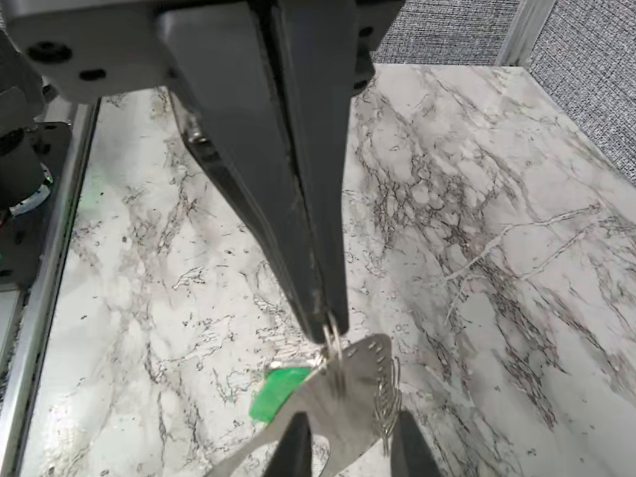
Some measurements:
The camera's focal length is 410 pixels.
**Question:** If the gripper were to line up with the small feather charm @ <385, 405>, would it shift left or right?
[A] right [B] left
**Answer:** [A]

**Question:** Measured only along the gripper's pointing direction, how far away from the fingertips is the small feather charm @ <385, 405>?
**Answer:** 0.019 metres

